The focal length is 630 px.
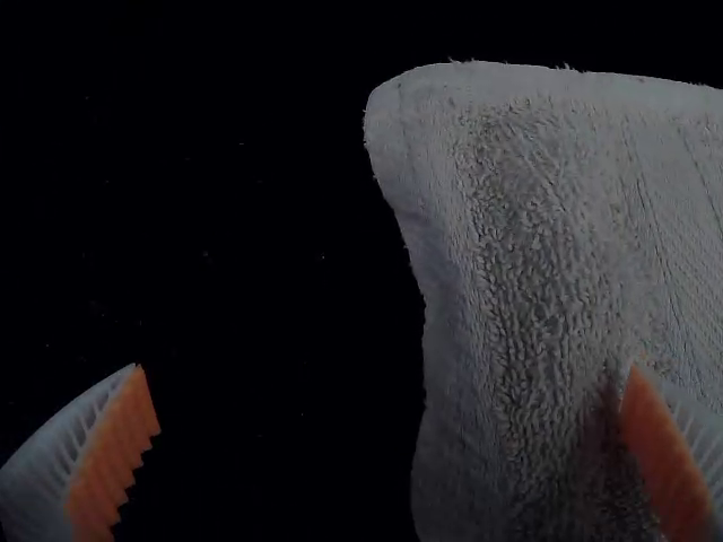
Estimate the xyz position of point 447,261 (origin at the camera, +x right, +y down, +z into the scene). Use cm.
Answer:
(1.0, -0.4, 12.2)

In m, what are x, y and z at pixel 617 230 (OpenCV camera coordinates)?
(0.048, -0.011, 0.126)

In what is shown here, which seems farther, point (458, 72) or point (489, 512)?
point (458, 72)

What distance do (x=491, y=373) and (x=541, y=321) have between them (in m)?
0.01

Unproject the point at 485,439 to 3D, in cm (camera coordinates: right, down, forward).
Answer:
(1.7, 2.9, 11.2)

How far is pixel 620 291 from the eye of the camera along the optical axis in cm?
12.2

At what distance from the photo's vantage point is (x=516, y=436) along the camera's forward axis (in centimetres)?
11.2

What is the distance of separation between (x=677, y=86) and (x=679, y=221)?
41 mm

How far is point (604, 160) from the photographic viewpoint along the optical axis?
0.13 m

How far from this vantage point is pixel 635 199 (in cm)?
12.9

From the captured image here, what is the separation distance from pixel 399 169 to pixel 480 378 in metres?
0.04

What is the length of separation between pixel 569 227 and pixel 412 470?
0.06 m

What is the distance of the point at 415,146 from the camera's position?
0.414ft

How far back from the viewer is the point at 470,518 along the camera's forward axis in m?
0.11

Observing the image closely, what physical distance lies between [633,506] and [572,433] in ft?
0.07

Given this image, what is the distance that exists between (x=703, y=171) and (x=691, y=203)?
0.01m

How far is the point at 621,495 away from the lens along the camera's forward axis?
0.363 feet

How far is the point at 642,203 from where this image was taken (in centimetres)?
12.8

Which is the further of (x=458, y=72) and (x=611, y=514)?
(x=458, y=72)

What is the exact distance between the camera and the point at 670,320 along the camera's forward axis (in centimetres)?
12.2
